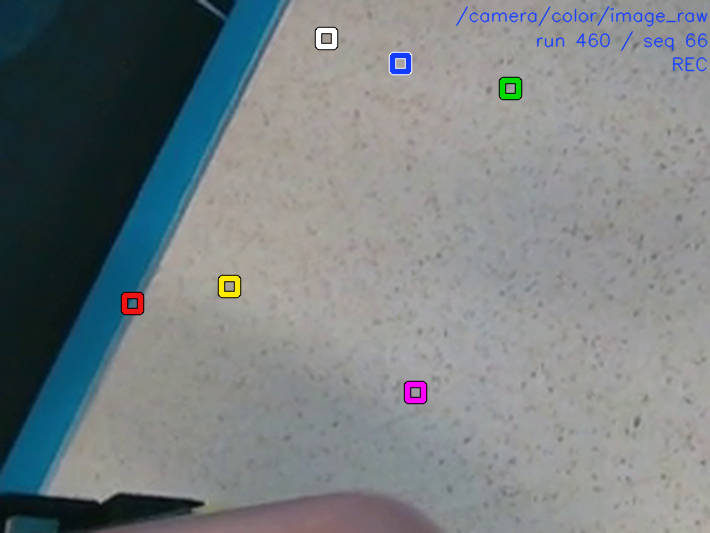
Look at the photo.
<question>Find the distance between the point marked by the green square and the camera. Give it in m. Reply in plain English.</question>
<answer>About 0.582 m from the camera.</answer>
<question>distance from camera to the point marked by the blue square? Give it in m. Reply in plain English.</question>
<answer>About 0.649 m.</answer>
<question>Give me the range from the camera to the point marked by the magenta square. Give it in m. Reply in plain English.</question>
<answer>That's 0.544 m.</answer>
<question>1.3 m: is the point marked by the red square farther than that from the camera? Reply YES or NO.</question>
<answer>NO</answer>
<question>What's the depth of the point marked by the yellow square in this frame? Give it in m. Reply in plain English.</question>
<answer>0.671 m from the camera.</answer>
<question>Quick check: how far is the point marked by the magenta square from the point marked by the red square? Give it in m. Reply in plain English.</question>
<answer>Roughly 0.272 m.</answer>
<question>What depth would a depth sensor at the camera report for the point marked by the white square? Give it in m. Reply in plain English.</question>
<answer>Around 0.705 m.</answer>
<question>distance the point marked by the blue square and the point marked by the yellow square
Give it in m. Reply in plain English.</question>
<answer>I'd say 0.190 m.</answer>
